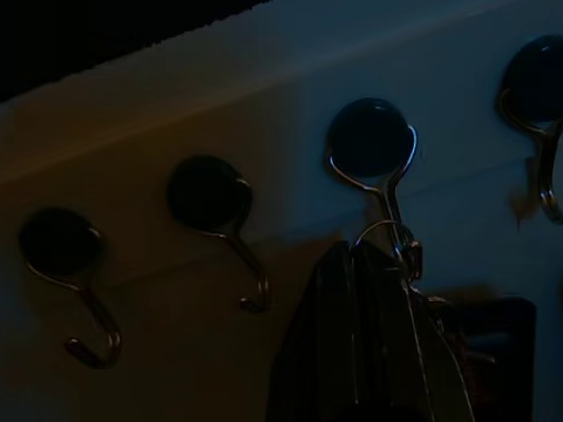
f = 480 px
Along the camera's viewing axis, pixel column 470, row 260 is 12.4 cm out.
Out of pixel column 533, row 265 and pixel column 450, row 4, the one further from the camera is pixel column 533, row 265.
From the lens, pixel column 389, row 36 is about 9.7 cm away.
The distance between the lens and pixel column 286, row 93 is 10.3 cm.
